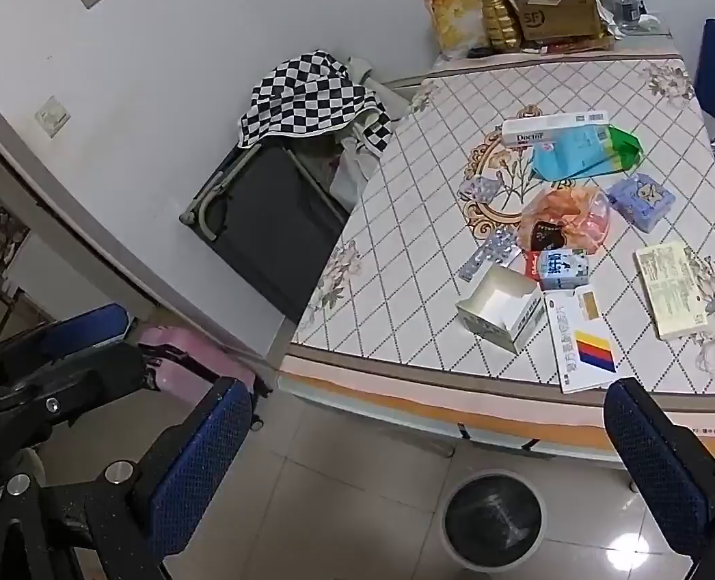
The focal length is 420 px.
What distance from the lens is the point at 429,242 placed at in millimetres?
695

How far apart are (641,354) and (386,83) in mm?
1352

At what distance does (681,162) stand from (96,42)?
4.868 feet

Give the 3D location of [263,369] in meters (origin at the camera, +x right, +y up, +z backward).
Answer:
(-0.388, -0.325, -1.674)

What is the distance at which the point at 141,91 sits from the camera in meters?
1.077

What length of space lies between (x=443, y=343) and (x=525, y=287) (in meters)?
0.152

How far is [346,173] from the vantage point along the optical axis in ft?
4.608

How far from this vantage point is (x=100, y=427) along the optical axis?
2.082 metres

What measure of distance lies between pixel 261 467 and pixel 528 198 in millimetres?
1314

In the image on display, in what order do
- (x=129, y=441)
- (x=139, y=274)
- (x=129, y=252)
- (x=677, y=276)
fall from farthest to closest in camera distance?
1. (x=129, y=441)
2. (x=139, y=274)
3. (x=129, y=252)
4. (x=677, y=276)

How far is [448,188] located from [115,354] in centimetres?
70.1

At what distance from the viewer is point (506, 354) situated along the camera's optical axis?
52.5 centimetres

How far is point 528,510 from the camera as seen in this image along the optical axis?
880mm

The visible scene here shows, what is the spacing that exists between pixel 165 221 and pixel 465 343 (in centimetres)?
105.8

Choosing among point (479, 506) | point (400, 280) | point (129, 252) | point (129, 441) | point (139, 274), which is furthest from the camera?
point (129, 441)

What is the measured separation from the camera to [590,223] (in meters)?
0.522

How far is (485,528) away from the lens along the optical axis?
0.944 meters

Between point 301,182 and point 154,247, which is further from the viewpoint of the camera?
point 301,182

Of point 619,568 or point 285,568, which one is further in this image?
point 285,568

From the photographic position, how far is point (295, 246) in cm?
150.6

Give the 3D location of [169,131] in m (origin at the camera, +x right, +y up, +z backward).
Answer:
(-0.620, 0.485, -1.185)

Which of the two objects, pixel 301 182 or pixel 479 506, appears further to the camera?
pixel 301 182

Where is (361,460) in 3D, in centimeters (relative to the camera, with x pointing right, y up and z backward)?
(-0.2, -55.2, -129.5)
